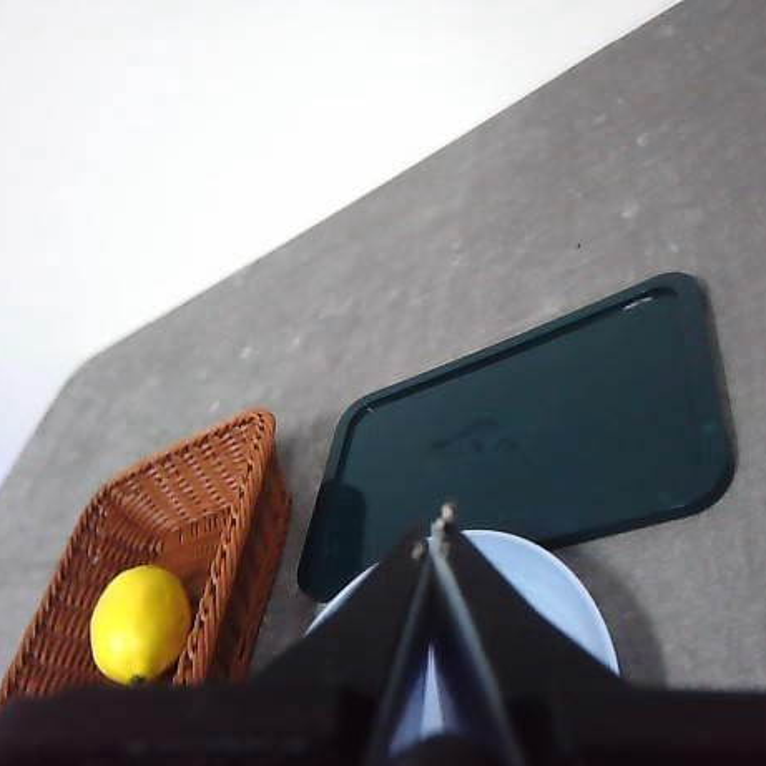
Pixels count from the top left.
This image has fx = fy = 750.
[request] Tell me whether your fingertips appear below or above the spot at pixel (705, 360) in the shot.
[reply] below
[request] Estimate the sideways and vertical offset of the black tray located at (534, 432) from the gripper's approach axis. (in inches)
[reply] right: 2.3 inches and down: 4.0 inches
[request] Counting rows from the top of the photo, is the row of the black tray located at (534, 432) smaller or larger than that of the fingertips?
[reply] smaller
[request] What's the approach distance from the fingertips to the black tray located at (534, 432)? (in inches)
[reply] 11.3 inches
